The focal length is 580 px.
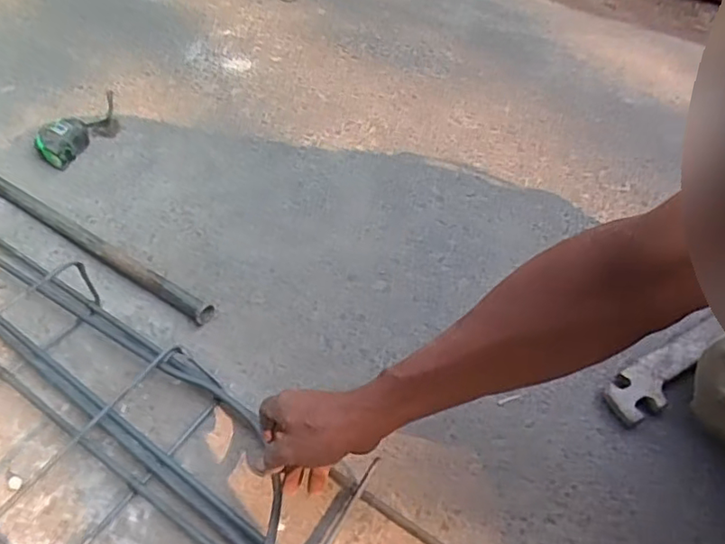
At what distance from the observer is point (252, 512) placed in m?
0.56

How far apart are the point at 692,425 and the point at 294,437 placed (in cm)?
42.5

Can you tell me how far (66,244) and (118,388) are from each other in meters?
0.25

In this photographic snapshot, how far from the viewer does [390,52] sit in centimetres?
108.5

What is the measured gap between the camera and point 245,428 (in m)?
0.62

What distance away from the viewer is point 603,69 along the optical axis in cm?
105.1

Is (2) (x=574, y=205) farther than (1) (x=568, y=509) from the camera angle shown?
Yes

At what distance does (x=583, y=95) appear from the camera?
996mm

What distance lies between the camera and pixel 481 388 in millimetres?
436

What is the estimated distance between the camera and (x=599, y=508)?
1.855 feet

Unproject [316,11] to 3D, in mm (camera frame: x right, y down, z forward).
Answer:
(-94, -538, 1171)

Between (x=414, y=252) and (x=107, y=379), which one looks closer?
(x=107, y=379)

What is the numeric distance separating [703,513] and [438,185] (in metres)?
0.50

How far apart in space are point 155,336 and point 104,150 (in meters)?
0.38

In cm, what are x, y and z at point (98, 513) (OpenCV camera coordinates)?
(-25.4, 23.3, 56.3)

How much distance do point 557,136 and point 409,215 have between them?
0.30 m

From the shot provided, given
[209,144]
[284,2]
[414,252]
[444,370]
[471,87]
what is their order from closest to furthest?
[444,370], [414,252], [209,144], [471,87], [284,2]

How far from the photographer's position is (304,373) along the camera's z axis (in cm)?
65.9

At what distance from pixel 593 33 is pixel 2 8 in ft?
4.09

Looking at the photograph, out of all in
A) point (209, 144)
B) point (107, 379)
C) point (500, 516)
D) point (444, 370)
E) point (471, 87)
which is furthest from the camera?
point (471, 87)

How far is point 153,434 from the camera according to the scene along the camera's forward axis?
0.62m

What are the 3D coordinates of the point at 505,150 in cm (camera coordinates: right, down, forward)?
(22.3, -19.1, 89.8)

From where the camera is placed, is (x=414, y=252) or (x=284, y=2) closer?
(x=414, y=252)
